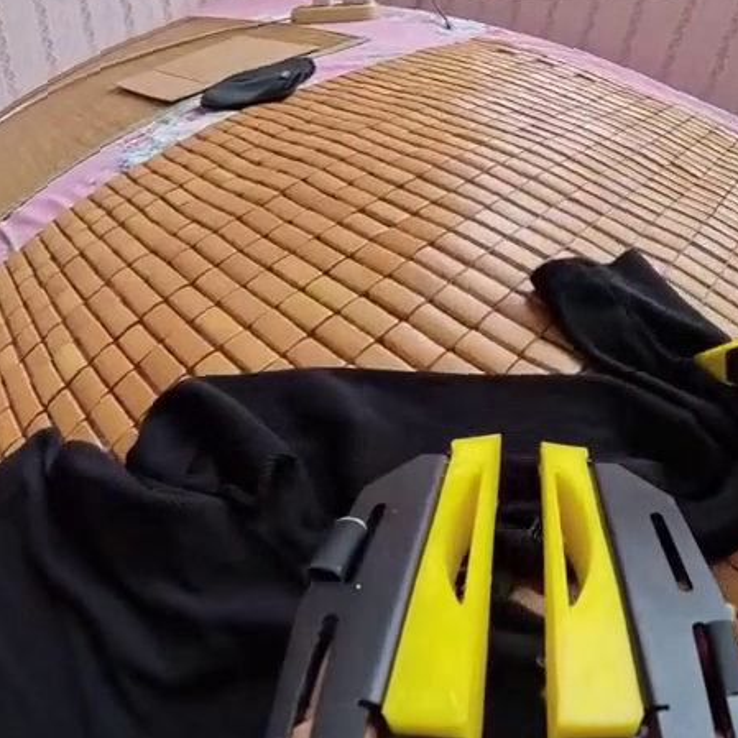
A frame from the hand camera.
**Question:** Estimate how far the surface at (150, 462) lies from the surface at (242, 605) in the physical scene. (in mm) No need to be exact. Use a full sentence.
**Answer:** A straight line from the surface at (242, 605) to the surface at (150, 462) would be 124 mm long.

**Question:** So how far away from us is the surface at (150, 462) in this picture? (in mm) No need to be exact. Tell me briefly.
**Answer:** The surface at (150, 462) is at a depth of 310 mm.

**Question:** Who is nearer to the camera, the surface at (242, 605) or the surface at (202, 253)? Use a full sentence.
**Answer:** The nearer to the camera, of the surface at (242, 605) and the surface at (202, 253), is the surface at (242, 605).

**Question:** Tell me by how much the surface at (291, 253) is farther from the camera than the surface at (354, 439). (in mm) No need to be exact. Use a full sentence.
**Answer:** Relative to the camera, the surface at (291, 253) is deeper than the surface at (354, 439) by 160 mm.

**Question:** What depth does the camera see the surface at (250, 175) at? (in mm) No need to be exact. Use a full sentence.
**Answer:** The distance from the camera to the surface at (250, 175) is 570 mm.

**Question:** the depth at the surface at (198, 189)? (in mm) No need to be exact. Use a full sentence.
**Answer:** The distance between the lens and the surface at (198, 189) is 570 mm.

